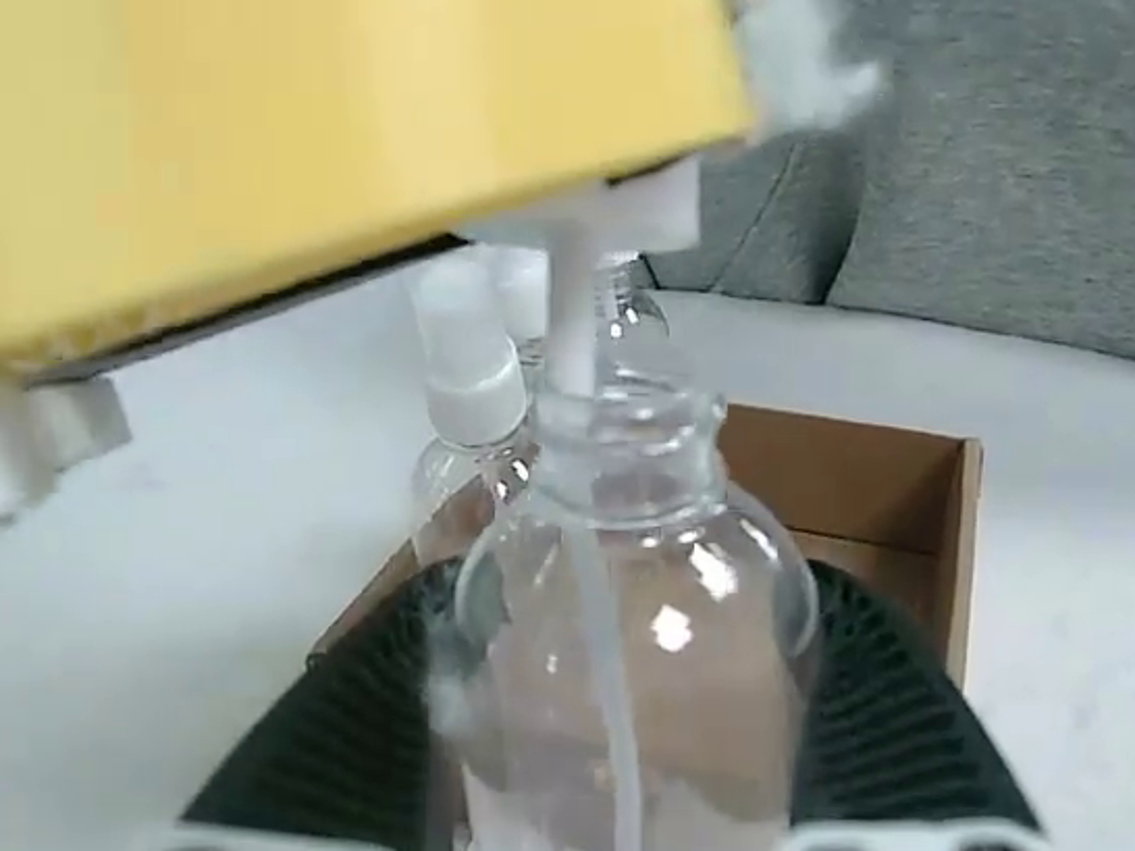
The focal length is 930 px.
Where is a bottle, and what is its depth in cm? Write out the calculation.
Position in the image: (707, 591)
Opposite edges: (470, 651), (798, 656)
Span in the image = √((798 − 470)² + (656 − 651)²) = 328 px
Physical span ≈ 3.6 cm
Distance = focal length × physical span / span in the image = 930 × 3.6 / 328 = 10.2 cm
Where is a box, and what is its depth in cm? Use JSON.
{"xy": [880, 500], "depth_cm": 35.2}
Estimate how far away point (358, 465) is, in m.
0.408
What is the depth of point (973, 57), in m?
0.413
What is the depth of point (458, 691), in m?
0.102
